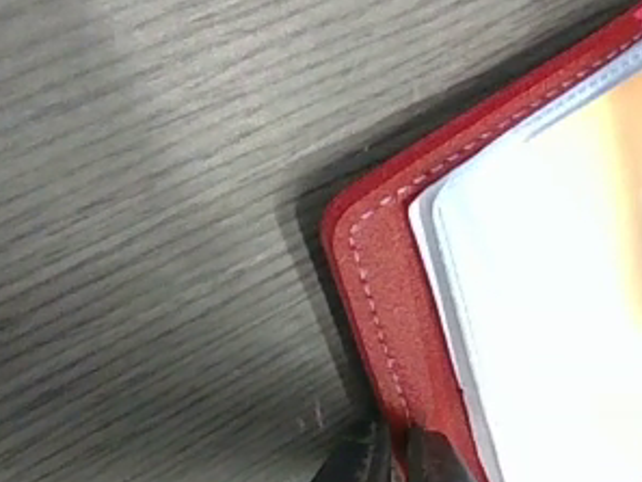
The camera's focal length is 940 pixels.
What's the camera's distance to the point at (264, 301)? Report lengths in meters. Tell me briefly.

0.127 metres from the camera.

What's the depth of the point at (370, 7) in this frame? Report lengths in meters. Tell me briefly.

Looks like 0.118 metres.

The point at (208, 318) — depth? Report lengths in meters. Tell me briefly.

I'd say 0.123 metres.

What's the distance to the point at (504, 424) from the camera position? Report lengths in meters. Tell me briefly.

Approximately 0.155 metres.

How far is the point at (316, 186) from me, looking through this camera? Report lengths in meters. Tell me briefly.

Maybe 0.124 metres.

